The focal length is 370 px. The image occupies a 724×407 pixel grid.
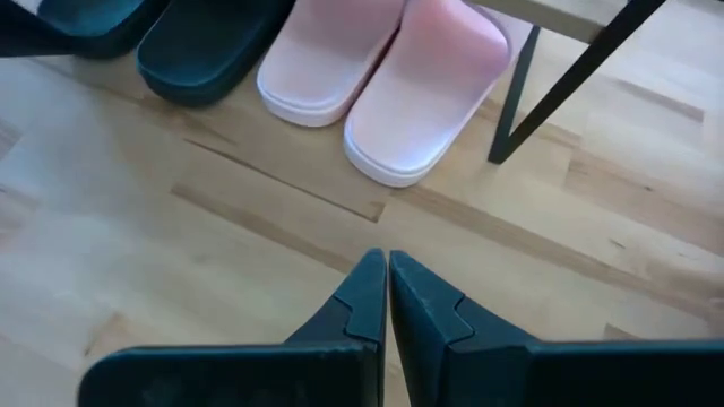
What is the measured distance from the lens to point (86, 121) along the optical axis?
29.5 centimetres

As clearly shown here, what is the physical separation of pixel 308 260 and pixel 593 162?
25.2 centimetres

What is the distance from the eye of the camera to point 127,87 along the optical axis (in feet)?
1.007

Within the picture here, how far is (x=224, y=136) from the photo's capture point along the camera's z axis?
11.74 inches

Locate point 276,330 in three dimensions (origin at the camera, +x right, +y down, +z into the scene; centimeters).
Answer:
(-5.8, 8.9, 25.6)

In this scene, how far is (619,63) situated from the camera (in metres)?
0.345

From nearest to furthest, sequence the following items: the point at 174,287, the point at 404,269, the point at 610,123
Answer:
1. the point at 404,269
2. the point at 174,287
3. the point at 610,123

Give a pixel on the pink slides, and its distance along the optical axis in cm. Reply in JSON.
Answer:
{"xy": [385, 78], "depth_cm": 29.1}

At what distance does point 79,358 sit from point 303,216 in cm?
17.7

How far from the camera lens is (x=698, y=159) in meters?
0.318

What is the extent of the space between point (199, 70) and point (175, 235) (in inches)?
5.08

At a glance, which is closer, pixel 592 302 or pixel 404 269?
pixel 404 269

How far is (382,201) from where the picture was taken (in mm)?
289

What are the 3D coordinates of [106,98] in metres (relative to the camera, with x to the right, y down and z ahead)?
(-0.210, -0.087, 0.302)

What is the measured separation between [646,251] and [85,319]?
42.1 centimetres

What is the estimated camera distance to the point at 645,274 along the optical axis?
0.284m

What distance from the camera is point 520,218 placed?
292mm

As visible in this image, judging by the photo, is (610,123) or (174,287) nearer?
(174,287)
